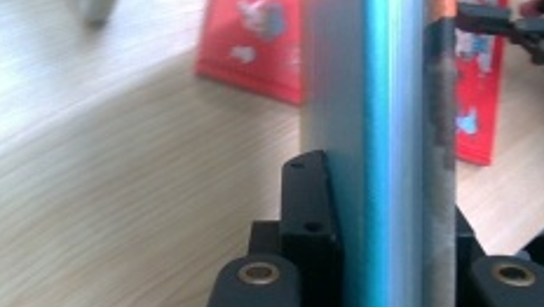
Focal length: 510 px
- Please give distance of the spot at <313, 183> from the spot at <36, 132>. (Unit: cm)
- 22.6 cm
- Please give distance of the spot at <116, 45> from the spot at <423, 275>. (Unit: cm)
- 27.6 cm
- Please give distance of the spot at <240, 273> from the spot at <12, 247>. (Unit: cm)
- 23.6 cm
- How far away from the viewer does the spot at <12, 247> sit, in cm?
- 27.0 cm
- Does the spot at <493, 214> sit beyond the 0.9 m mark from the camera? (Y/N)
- N
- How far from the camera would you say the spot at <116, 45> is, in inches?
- 11.9 in
